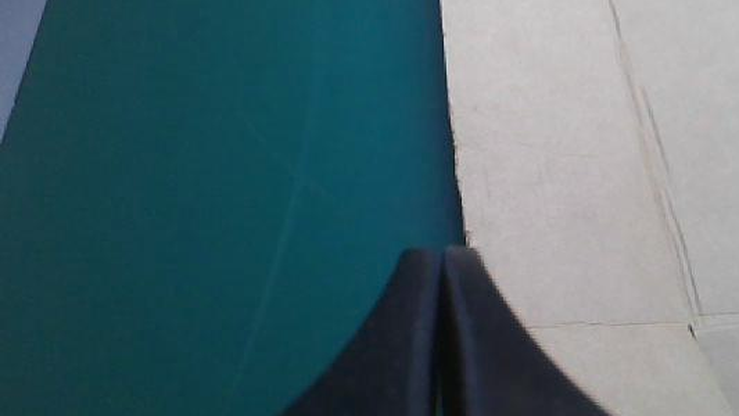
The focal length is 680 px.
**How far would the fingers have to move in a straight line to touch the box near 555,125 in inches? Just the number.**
10.0

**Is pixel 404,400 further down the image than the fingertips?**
yes

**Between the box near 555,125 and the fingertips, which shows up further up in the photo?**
the box near 555,125

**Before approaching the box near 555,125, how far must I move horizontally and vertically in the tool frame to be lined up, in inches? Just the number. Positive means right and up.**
[2.5, -2.4]

